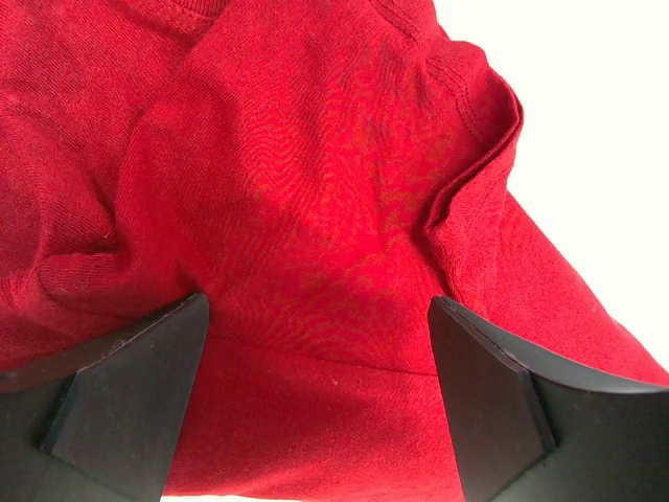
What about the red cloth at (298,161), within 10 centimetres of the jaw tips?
Yes.
